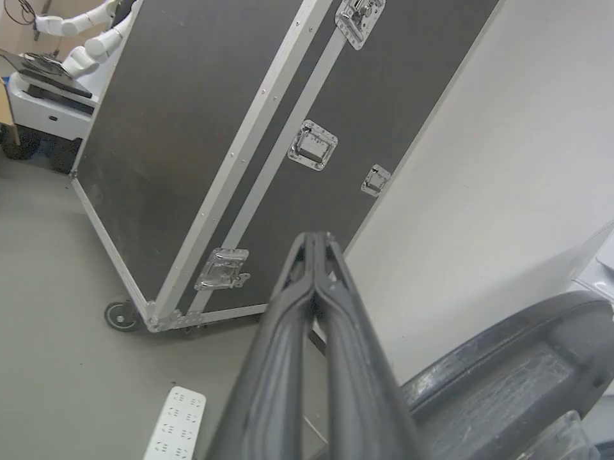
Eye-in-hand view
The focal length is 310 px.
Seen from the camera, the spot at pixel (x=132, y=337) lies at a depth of 966 millimetres.
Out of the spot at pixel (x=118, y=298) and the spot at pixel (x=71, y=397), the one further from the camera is the spot at pixel (x=118, y=298).
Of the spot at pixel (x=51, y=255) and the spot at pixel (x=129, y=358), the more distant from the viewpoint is the spot at pixel (x=51, y=255).
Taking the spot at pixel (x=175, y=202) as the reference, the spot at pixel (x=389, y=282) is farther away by 305 millimetres.
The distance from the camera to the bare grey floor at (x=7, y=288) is 915 millimetres.
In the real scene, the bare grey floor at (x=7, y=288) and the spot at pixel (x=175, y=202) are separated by 588 millimetres, point to point.
